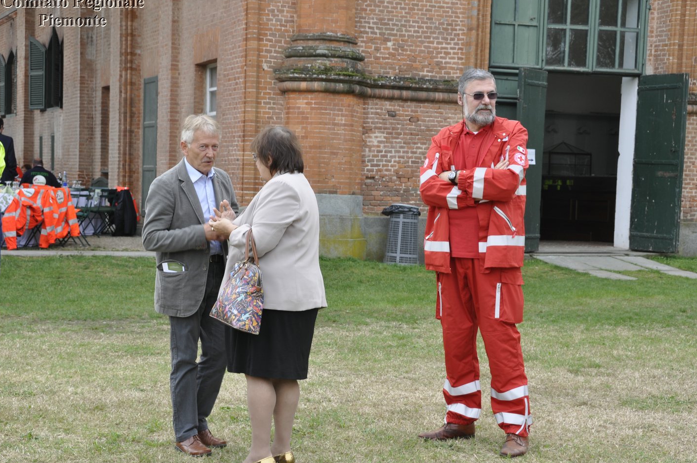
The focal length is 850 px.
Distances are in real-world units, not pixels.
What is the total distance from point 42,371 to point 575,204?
1690cm

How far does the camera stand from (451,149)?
208 inches

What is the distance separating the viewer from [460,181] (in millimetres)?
4998

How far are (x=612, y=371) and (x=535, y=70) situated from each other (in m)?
9.09

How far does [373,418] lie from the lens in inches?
223

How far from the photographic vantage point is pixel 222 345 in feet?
16.3

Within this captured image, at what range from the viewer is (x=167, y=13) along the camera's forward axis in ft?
57.4

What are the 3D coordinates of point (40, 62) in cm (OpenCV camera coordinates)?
(-977, -536, 2671)

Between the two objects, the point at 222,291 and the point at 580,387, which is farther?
the point at 580,387

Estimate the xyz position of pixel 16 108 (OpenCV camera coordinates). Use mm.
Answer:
(-11504, -4268, 29230)

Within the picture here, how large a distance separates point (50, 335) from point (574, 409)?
497cm

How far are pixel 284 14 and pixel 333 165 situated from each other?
266cm

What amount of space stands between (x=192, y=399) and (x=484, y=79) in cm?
254

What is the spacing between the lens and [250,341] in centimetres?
436

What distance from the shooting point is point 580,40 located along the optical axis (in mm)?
15911

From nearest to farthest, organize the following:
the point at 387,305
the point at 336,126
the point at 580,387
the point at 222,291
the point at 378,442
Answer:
1. the point at 222,291
2. the point at 378,442
3. the point at 580,387
4. the point at 387,305
5. the point at 336,126

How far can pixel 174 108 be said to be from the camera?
1751 centimetres

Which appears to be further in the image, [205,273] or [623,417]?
[623,417]

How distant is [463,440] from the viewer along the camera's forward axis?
5251mm

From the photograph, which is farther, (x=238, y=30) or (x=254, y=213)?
(x=238, y=30)

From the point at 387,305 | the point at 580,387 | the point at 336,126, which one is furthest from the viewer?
the point at 336,126

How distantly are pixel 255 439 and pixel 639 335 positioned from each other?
18.9 ft

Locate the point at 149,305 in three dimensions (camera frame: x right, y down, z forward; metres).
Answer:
(-2.41, 0.89, 10.22)
